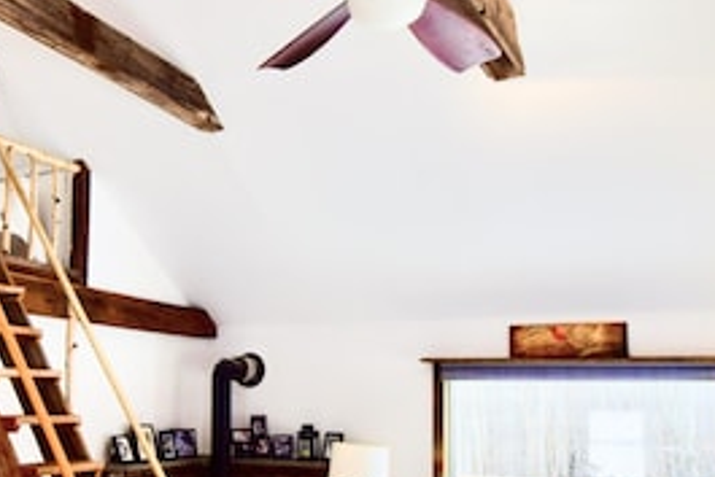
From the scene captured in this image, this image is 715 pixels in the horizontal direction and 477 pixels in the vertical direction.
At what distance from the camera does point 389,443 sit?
6418mm

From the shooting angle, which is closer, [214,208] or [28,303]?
[28,303]

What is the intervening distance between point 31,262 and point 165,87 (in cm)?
142

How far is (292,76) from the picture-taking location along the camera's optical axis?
4.91 metres

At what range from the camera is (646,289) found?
5848 millimetres

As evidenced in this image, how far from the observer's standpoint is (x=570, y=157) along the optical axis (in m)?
5.08

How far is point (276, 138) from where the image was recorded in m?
5.34

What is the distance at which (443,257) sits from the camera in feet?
19.5

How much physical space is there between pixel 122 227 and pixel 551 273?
10.1ft

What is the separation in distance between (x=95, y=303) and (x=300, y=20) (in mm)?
2480

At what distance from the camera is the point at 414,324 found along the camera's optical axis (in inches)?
258

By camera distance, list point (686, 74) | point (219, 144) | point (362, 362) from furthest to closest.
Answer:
1. point (362, 362)
2. point (219, 144)
3. point (686, 74)

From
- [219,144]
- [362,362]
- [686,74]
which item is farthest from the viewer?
[362,362]

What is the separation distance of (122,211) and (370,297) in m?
2.00

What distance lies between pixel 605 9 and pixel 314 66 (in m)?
1.50

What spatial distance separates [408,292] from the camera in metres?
6.32

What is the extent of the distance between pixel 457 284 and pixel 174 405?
8.10ft

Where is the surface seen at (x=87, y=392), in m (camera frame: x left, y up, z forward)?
(1.89, -1.07, 5.56)

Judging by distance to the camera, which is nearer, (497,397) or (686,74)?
(686,74)

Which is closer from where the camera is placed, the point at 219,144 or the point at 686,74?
the point at 686,74

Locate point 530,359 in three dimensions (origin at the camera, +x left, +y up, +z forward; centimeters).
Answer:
(-118, -88, 611)

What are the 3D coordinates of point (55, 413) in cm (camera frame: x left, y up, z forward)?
(159, -92, 415)

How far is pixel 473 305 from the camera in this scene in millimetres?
6296
